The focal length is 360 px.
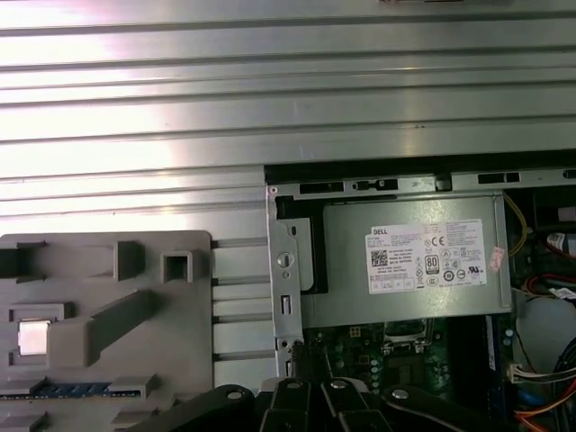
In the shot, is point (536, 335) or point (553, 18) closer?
point (536, 335)

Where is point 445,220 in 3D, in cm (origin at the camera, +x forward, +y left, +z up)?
(22.8, -10.2, 0.0)

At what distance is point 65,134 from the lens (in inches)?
14.83

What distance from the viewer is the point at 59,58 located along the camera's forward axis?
0.379m

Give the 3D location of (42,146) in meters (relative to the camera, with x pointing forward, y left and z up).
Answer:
(0.375, 0.262, 0.079)

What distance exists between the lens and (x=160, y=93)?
1.253 ft

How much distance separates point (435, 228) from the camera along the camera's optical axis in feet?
0.748

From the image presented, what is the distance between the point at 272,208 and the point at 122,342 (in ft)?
0.853

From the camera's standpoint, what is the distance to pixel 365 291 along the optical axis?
225 mm

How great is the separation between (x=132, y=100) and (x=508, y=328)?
1.524 feet

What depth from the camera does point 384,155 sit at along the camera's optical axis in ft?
1.277

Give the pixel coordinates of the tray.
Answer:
(109,271)

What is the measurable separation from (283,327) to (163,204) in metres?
0.228

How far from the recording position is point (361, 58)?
39.2 centimetres

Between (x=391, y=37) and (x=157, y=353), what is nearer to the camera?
(x=157, y=353)

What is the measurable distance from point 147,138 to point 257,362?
0.267 meters

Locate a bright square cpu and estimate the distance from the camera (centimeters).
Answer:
(33, 337), 34.9 centimeters

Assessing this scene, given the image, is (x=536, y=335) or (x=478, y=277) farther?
(x=536, y=335)

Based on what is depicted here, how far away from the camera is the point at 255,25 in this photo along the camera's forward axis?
1.274 ft
